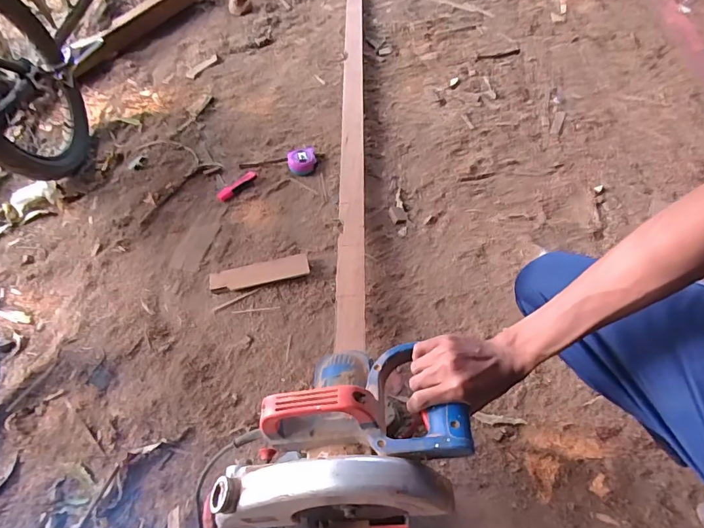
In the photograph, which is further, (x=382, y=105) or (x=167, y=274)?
(x=382, y=105)

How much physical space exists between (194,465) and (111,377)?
246 millimetres

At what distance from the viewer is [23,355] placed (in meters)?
0.866

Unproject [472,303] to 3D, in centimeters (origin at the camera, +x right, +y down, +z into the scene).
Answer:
(22.8, 7.9, 84.8)

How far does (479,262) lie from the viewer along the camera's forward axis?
0.906 m

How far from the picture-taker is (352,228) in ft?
3.080

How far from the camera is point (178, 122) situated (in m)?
1.254

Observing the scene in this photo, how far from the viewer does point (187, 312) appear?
0.884 meters

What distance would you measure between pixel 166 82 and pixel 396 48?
69.6 cm

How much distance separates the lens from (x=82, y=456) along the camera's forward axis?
0.710 metres

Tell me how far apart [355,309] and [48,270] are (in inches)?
27.91

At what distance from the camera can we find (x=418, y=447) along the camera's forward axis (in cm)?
45.7

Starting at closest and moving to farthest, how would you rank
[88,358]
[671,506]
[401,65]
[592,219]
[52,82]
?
[671,506] < [88,358] < [592,219] < [52,82] < [401,65]

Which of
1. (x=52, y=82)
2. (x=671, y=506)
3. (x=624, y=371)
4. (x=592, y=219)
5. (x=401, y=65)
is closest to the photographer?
(x=624, y=371)

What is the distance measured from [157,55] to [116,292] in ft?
2.995

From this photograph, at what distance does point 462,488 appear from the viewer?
2.112ft

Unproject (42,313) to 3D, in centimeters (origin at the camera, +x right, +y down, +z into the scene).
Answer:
(-64.3, 10.5, 92.5)

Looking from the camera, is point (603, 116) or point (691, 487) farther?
point (603, 116)

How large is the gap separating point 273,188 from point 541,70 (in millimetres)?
829

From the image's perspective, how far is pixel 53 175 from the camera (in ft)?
3.602

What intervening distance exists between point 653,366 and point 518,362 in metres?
0.153

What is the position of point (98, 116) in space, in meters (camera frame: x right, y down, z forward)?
(-0.735, -0.421, 1.339)

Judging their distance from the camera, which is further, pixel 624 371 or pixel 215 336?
pixel 215 336
